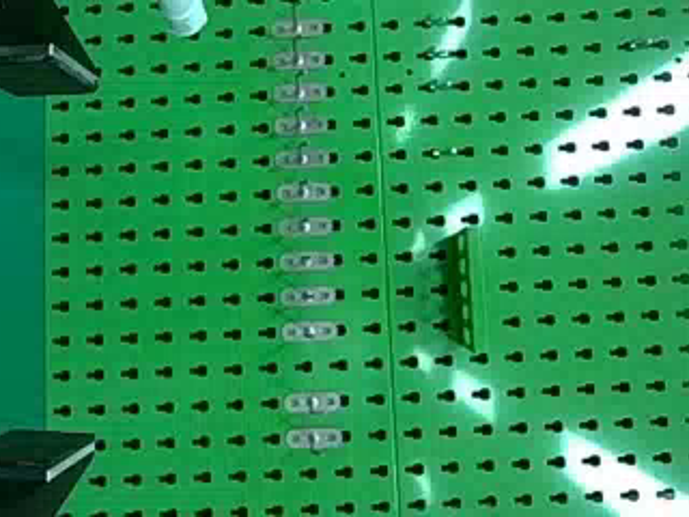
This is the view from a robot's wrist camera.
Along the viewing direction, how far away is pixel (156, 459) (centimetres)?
~64.3 cm

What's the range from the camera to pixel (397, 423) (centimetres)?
~65.9 cm

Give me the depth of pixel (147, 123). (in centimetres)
~67.8 cm

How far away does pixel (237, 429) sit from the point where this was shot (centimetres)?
~65.0 cm

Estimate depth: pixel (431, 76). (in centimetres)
~69.8 cm

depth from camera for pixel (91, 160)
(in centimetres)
~67.1 cm

